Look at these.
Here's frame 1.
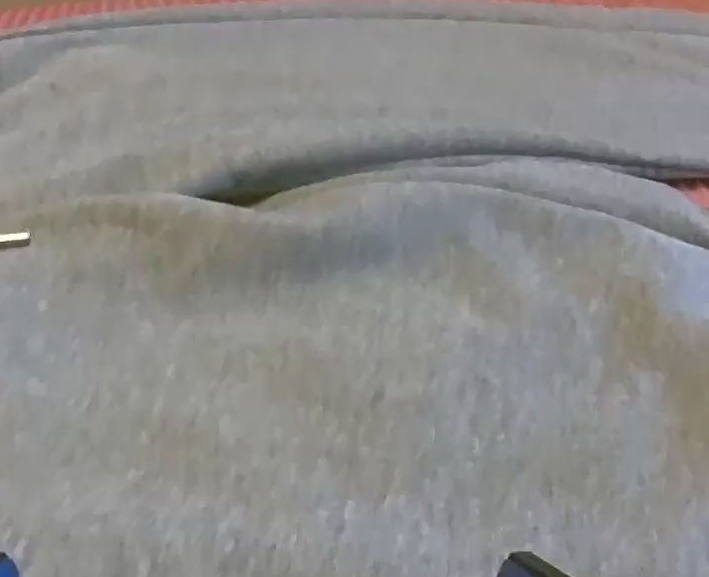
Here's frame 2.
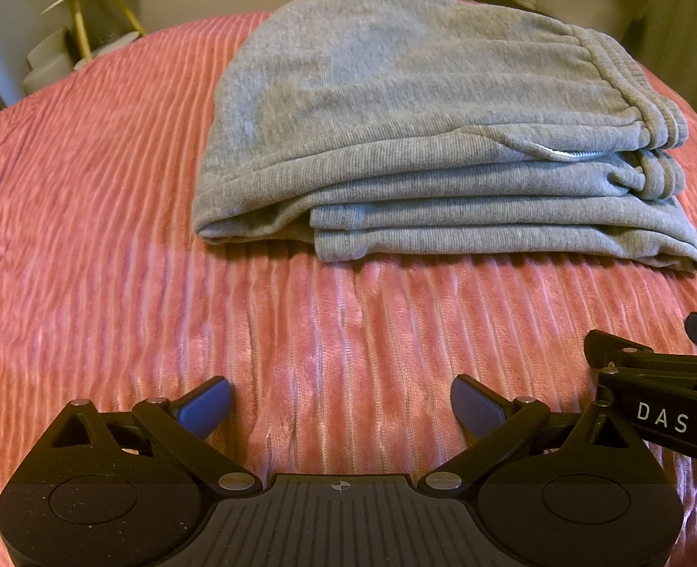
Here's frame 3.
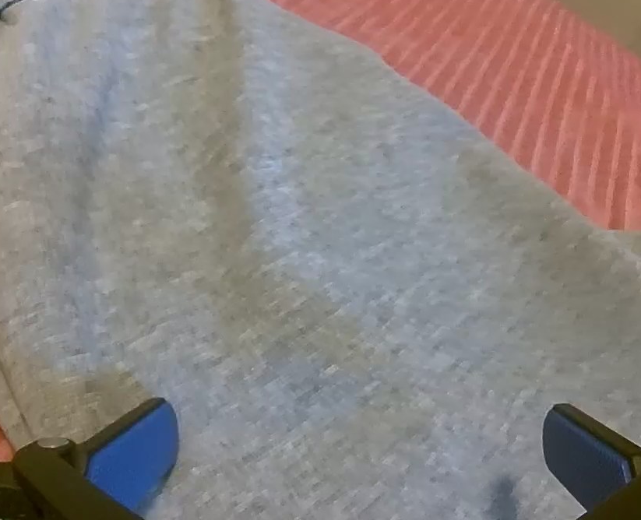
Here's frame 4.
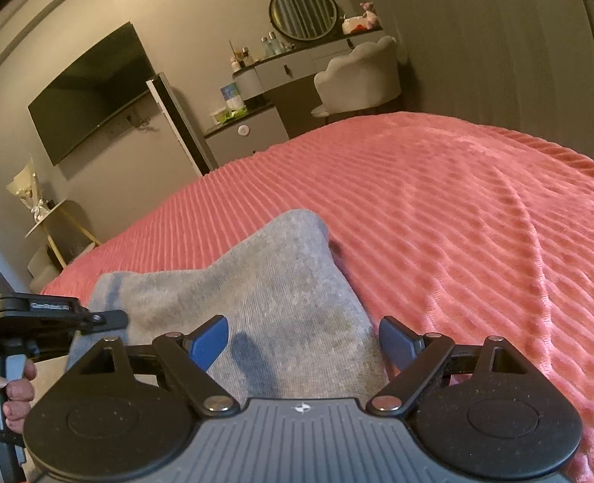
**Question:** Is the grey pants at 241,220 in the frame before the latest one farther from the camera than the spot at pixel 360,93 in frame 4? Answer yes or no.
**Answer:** No.

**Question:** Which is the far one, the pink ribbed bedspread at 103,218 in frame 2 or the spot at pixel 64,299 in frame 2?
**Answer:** The pink ribbed bedspread at 103,218 in frame 2.

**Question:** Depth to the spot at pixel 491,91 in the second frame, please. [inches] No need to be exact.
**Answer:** 6in.

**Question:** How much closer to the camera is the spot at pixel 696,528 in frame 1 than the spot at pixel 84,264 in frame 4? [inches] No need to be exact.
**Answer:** 15in.

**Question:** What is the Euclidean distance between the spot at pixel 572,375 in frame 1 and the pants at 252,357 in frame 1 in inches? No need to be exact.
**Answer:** 4in.

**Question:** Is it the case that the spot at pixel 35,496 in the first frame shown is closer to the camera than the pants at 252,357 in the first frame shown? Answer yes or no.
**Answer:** Yes.

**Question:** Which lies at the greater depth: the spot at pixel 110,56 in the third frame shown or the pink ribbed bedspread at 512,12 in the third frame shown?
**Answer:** The pink ribbed bedspread at 512,12 in the third frame shown.

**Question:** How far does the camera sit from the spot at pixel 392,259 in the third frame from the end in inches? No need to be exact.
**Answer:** 6in.

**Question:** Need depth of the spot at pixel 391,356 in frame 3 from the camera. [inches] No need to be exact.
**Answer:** 7in.

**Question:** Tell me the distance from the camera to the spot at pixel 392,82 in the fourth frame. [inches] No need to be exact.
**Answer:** 46in.

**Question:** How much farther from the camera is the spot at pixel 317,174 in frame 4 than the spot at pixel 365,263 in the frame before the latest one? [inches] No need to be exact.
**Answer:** 8in.

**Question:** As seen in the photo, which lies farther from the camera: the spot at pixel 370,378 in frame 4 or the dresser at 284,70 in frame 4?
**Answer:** The dresser at 284,70 in frame 4.

